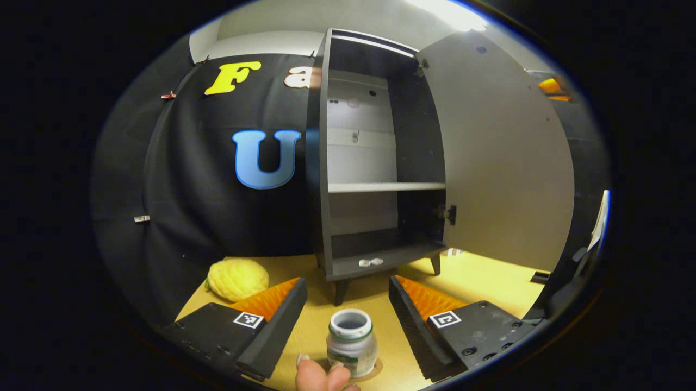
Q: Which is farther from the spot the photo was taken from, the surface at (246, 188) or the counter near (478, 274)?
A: The surface at (246, 188)
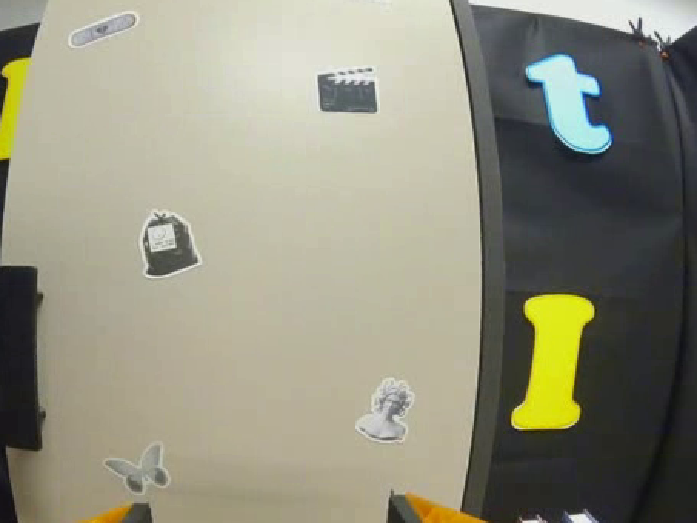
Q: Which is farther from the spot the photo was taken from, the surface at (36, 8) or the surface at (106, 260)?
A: The surface at (36, 8)
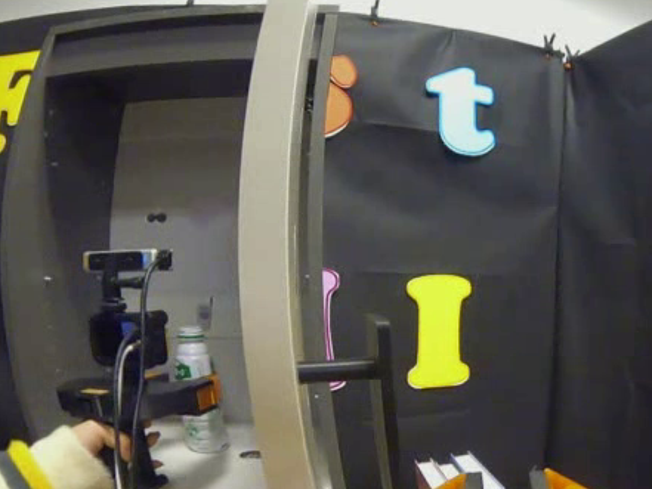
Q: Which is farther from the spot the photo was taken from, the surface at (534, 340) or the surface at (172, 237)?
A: The surface at (534, 340)
